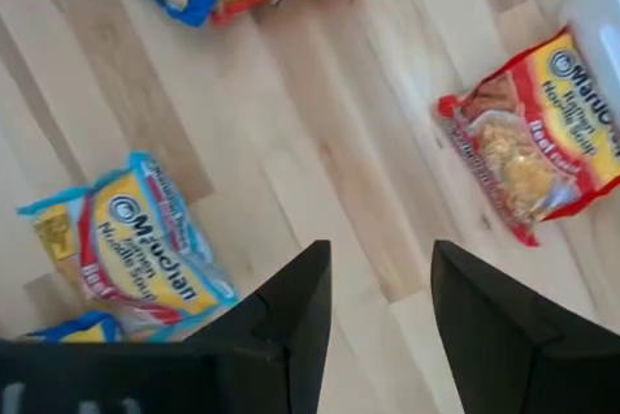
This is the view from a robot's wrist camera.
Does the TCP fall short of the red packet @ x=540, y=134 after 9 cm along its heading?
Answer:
Yep.
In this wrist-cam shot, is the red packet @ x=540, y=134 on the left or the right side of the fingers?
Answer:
Right.
